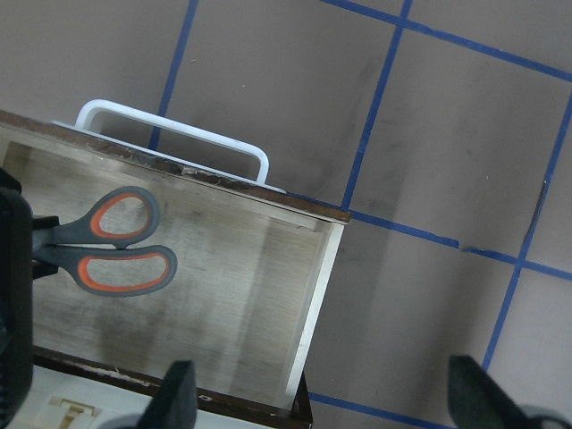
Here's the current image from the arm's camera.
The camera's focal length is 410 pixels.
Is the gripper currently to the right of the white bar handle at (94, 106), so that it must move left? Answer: yes
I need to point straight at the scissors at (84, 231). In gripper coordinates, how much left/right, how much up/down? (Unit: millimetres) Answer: 142 to the left, 38 up
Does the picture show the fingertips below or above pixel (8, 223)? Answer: below
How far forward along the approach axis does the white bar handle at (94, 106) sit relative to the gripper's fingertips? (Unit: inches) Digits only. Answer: 8.1
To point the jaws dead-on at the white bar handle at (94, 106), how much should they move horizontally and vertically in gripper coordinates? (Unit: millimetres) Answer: 178 to the left, 132 up
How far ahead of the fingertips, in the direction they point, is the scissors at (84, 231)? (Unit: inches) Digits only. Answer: 4.3
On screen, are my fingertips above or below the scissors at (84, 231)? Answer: below
